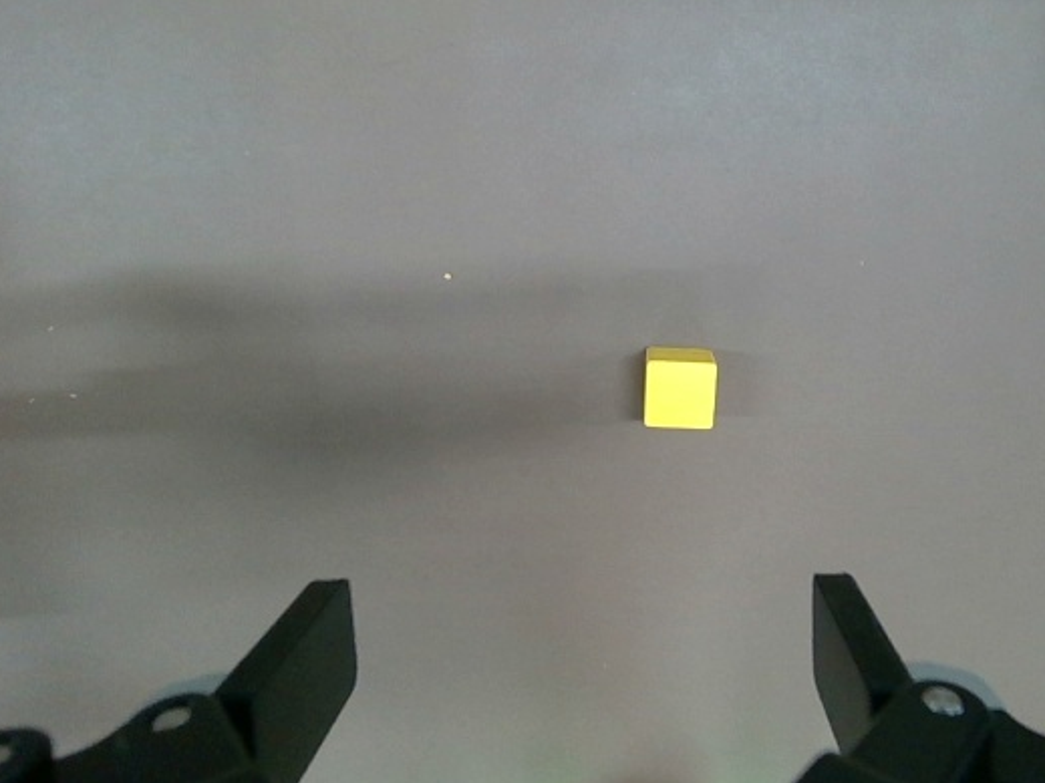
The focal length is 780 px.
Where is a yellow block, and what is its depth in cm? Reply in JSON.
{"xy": [681, 391], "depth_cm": 54.8}
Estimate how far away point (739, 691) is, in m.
0.644
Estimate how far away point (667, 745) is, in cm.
65.5
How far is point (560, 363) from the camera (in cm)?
59.4
